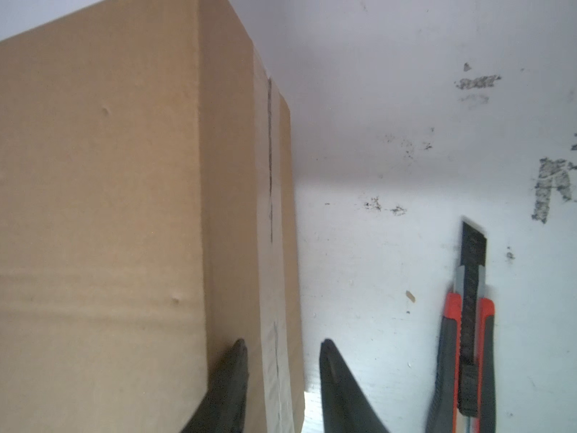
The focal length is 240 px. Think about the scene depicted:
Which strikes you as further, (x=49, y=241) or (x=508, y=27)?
(x=508, y=27)

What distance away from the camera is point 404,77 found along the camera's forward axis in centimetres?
20.9

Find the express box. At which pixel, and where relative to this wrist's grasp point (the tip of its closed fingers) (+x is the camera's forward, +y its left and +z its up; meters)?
(69,224), offset (0.011, 0.094, 0.046)

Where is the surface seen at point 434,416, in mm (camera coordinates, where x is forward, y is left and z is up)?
(186, -109, -141)

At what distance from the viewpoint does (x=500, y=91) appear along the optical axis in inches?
7.63

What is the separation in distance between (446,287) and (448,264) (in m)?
0.017

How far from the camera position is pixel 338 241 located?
0.698 feet

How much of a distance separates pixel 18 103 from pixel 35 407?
0.138 meters

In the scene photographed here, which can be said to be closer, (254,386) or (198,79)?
(198,79)

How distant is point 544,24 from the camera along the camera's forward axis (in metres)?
0.190

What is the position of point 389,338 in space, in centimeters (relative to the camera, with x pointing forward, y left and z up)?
(20.2, -8.3, -9.4)

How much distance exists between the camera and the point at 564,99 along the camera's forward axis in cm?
18.5

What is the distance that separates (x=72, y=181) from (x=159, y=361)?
0.270ft

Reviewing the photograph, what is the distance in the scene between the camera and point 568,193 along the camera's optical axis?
182mm

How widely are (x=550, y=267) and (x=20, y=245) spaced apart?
33.1 centimetres

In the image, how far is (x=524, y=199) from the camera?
187 mm

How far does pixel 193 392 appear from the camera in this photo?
0.087 metres

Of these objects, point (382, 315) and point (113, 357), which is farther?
point (382, 315)
